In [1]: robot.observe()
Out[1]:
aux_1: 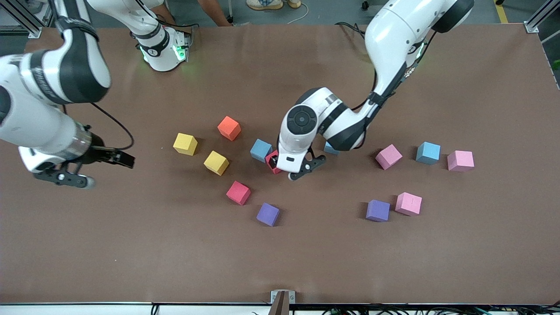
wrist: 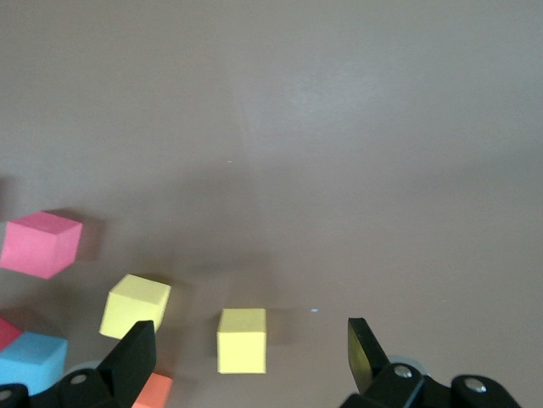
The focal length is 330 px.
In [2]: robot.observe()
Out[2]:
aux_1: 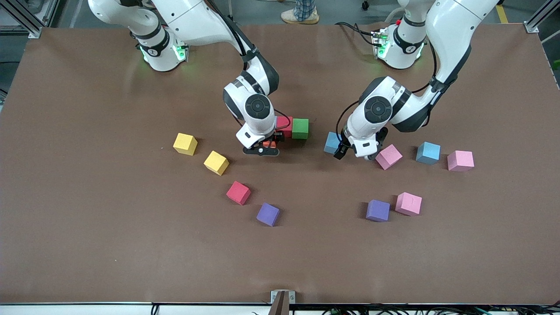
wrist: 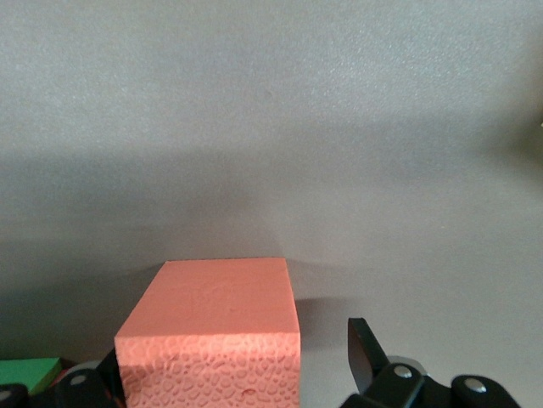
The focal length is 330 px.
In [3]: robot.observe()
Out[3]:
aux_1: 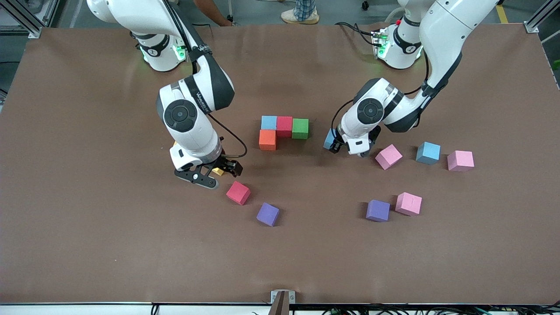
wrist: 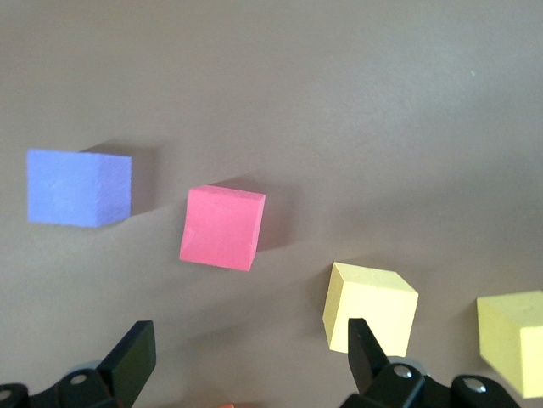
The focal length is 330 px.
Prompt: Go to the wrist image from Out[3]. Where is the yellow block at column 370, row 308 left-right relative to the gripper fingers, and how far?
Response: 91 mm right.

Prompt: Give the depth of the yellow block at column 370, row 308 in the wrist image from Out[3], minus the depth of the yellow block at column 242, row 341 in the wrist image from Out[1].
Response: -161 mm.

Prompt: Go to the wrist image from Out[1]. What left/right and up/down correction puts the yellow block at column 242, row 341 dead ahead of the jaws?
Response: 28 mm left, 148 mm down.

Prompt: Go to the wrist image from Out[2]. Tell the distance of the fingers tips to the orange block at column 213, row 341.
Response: 64 mm.

